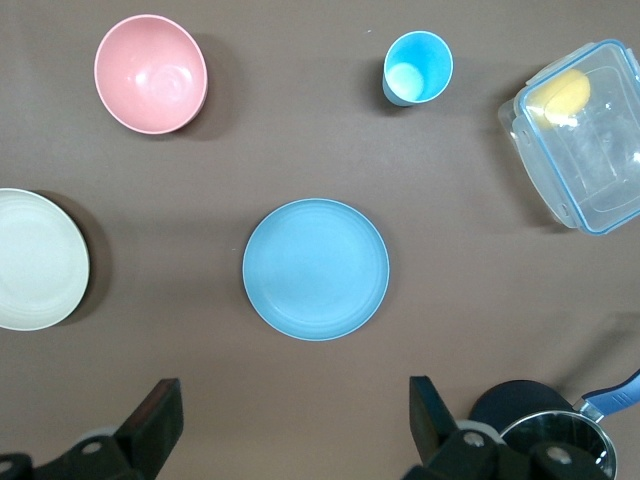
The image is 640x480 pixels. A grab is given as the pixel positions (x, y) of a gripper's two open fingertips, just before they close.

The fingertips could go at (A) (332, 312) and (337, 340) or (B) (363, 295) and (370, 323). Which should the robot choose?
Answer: A

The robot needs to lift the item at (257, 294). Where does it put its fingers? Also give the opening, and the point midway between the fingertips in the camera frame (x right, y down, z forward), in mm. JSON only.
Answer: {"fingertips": [[321, 301], [326, 352]], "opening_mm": 77, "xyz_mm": [2, 123, 559]}

